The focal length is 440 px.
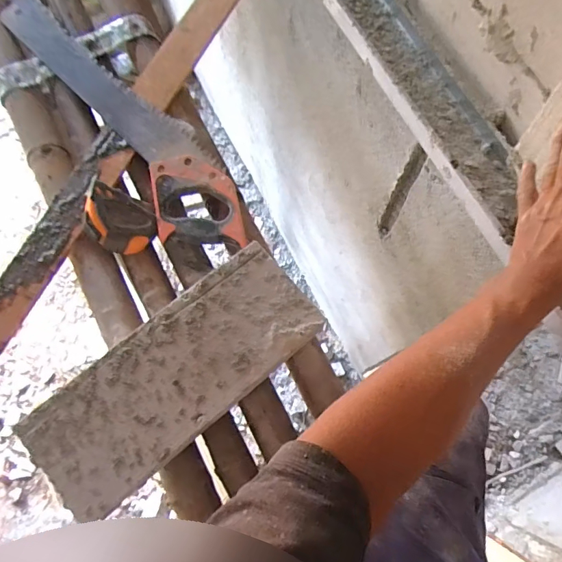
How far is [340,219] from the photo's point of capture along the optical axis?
1278 millimetres

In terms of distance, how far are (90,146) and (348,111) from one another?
484 millimetres

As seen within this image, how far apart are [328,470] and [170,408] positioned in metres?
0.277

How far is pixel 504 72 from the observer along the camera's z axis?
0.469 m

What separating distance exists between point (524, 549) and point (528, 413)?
74.8 cm

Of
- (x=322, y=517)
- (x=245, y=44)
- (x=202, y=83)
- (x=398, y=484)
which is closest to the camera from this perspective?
(x=322, y=517)

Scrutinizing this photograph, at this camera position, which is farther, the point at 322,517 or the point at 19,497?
the point at 19,497

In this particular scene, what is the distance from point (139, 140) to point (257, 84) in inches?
36.35

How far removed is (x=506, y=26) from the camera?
17.45 inches

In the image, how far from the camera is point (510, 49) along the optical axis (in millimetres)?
449

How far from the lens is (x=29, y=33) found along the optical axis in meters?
0.716

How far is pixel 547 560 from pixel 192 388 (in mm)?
1675

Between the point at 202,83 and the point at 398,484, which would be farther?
the point at 202,83

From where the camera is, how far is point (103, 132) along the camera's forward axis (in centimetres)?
67.3

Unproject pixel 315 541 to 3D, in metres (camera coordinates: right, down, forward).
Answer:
(0.018, 0.137, 0.225)

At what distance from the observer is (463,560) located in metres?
0.425

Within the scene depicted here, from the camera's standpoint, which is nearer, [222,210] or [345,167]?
[222,210]

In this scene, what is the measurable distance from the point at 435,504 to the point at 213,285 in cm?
34.1

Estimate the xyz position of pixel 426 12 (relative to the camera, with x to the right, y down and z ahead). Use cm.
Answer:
(18.6, -34.2, 55.1)

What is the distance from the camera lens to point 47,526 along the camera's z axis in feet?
7.355

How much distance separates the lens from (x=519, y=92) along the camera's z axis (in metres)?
0.465

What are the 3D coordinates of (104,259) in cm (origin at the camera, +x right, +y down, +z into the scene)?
(-24.1, -2.9, 61.8)

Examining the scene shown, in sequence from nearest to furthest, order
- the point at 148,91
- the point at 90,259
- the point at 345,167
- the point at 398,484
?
1. the point at 398,484
2. the point at 90,259
3. the point at 148,91
4. the point at 345,167
